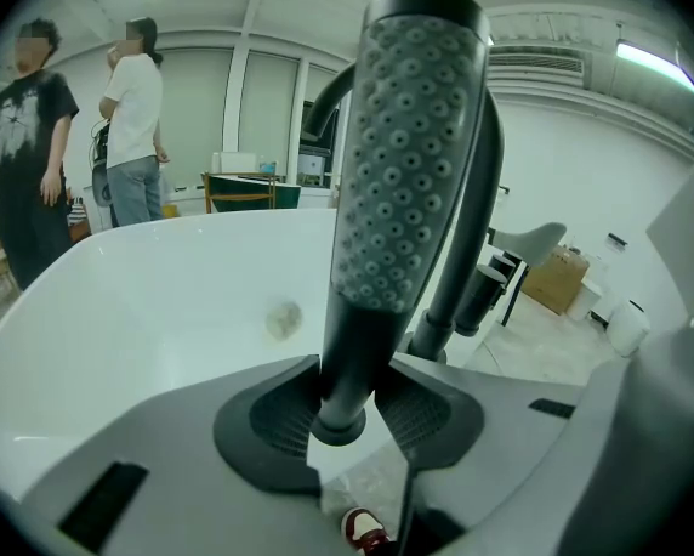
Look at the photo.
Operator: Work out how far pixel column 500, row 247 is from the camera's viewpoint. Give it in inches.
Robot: 30.1 in
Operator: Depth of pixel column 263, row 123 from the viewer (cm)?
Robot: 202.0 cm
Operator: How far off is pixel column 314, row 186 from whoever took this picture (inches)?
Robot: 120.3 in
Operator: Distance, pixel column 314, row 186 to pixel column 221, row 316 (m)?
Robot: 3.040 m
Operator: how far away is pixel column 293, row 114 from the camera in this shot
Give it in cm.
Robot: 212.1 cm
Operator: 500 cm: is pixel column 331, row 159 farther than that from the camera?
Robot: Nope
